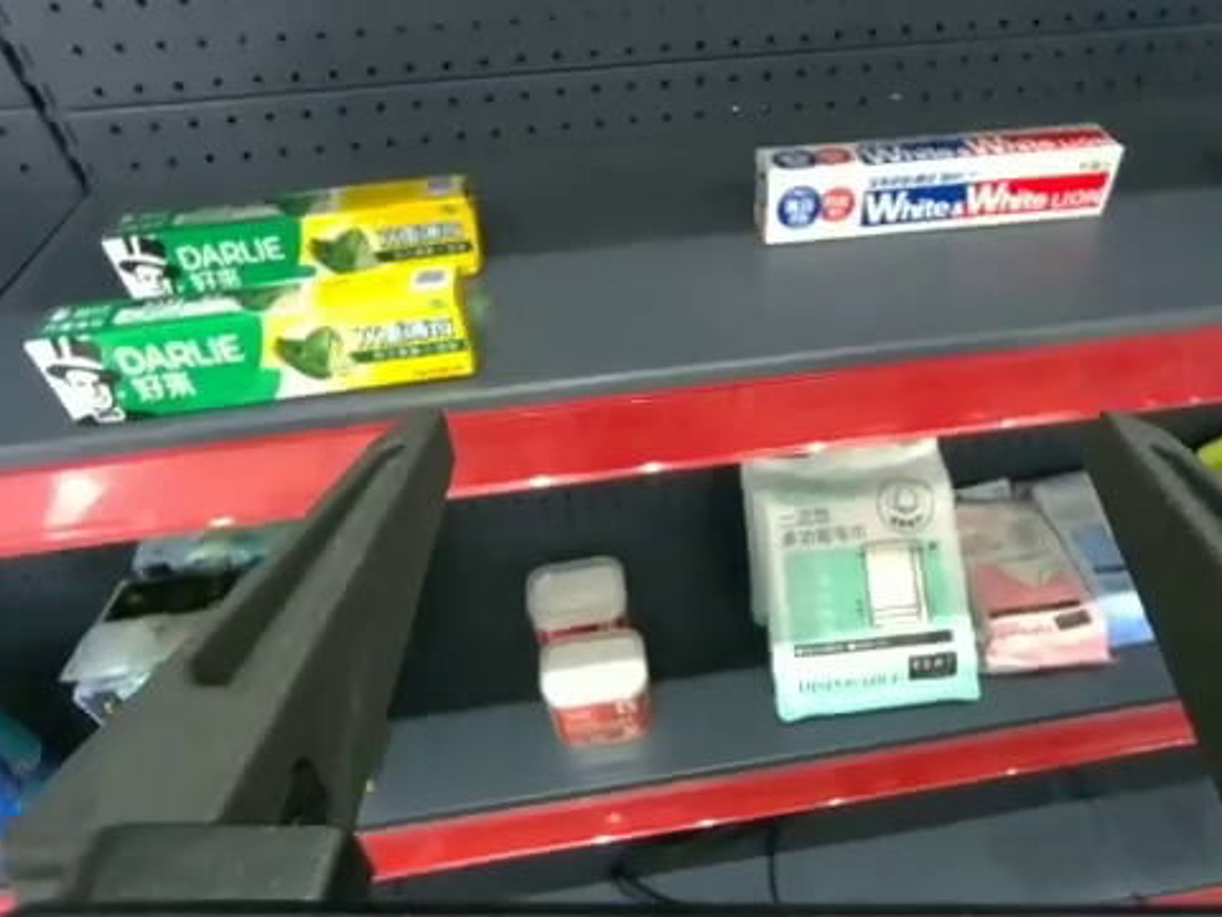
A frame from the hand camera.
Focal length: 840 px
Tell me the distance from the viewpoint to the lone box at (940, 187). A rough figure will do.
~476 mm

the lone box at (940, 187), width
A rough figure will do.
~54 mm

Let me know the length of the lone box at (940, 187). A rough figure will do.
~210 mm

